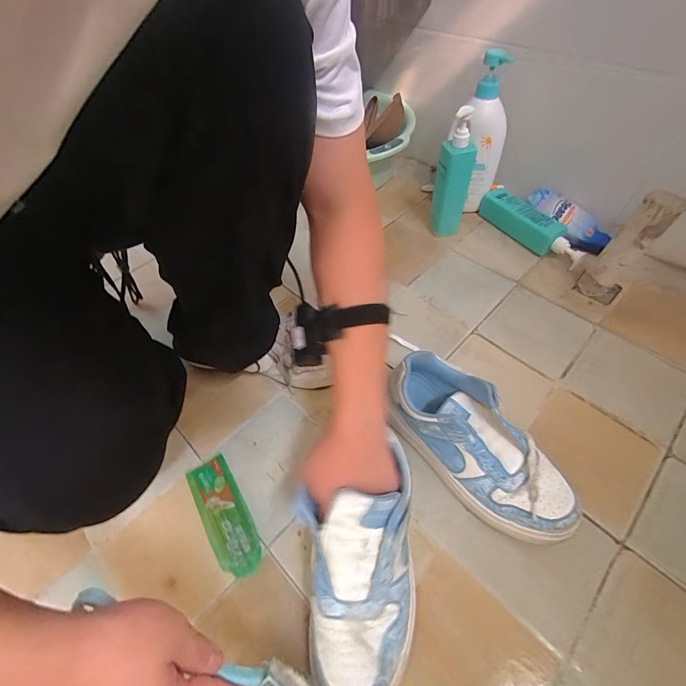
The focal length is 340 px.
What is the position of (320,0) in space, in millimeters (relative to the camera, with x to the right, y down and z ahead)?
(-14, -217, 218)

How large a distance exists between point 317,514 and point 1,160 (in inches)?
13.88

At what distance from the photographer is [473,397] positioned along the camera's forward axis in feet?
1.490

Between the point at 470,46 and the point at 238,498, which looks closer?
the point at 238,498

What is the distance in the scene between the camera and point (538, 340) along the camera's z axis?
58.1 centimetres

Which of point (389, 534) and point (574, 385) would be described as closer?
point (389, 534)

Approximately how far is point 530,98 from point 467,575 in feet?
3.583

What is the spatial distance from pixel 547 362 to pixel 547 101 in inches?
28.47

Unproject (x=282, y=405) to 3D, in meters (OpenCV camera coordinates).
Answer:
(-0.092, 0.097, 0.531)

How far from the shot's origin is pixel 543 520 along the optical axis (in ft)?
1.259

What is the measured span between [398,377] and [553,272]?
0.463m

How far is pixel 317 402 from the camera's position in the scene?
1.733ft

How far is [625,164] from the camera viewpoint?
729 millimetres

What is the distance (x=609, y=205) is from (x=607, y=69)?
0.939 feet

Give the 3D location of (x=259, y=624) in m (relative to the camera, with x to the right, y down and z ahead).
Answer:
(-0.092, 0.308, 0.378)

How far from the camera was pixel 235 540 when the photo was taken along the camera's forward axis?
414 millimetres

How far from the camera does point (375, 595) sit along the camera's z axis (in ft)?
1.114

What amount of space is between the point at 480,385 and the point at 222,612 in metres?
0.394

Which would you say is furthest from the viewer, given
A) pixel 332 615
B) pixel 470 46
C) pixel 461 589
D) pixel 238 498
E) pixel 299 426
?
pixel 470 46

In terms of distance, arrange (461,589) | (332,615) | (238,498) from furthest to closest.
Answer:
(238,498) → (461,589) → (332,615)

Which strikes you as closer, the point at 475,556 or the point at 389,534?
the point at 389,534

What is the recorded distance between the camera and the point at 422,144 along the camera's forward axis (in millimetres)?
889

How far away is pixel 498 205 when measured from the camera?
2.455 feet
